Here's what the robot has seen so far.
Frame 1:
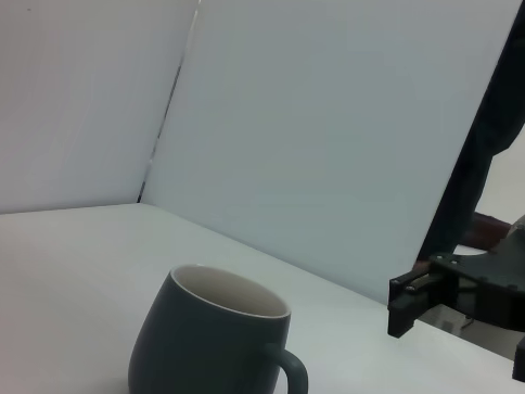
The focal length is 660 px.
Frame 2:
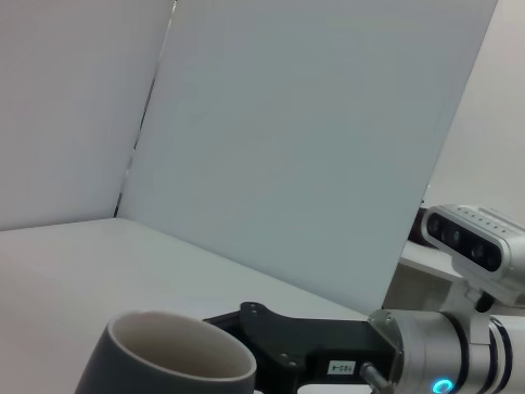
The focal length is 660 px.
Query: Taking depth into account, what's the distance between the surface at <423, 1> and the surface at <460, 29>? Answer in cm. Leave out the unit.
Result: 5.6
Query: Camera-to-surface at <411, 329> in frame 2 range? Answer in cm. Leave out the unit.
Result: 42.2
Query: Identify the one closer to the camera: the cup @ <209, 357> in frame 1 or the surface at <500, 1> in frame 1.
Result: cup @ <209, 357> in frame 1
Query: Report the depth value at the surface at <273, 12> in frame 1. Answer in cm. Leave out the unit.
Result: 90.3
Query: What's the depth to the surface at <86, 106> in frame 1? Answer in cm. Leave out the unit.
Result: 76.8
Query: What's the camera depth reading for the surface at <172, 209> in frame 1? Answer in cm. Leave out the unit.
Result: 97.0
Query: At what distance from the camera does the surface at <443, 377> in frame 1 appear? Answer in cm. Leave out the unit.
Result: 66.6
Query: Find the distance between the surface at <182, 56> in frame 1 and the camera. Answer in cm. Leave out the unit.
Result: 94.3
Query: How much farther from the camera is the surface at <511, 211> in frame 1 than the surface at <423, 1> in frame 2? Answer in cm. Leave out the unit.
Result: 135.5
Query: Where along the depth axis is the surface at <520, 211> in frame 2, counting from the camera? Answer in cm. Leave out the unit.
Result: 210.9
